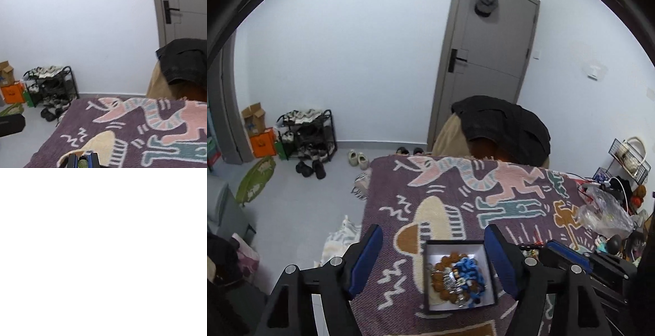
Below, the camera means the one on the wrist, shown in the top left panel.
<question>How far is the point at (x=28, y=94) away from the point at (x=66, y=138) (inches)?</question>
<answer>around 76 in</answer>
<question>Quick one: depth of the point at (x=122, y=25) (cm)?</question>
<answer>around 156 cm</answer>
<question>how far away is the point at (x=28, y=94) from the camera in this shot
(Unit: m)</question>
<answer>around 2.09 m</answer>
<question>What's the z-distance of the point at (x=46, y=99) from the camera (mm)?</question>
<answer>around 1985 mm</answer>
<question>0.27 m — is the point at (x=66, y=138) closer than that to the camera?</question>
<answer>no</answer>
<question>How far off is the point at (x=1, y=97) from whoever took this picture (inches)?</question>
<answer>around 91 in</answer>
